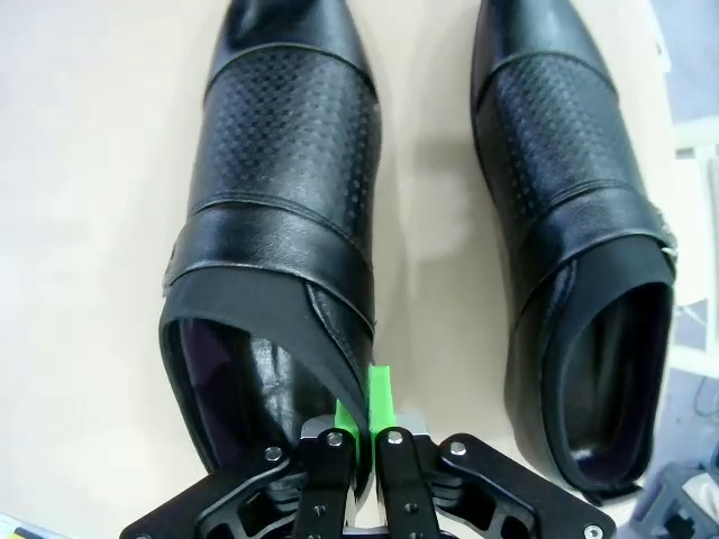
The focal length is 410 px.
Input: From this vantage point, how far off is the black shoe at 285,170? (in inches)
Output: 4.9 in
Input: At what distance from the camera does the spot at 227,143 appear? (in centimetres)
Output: 13.0 cm
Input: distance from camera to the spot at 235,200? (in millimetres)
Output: 120 mm
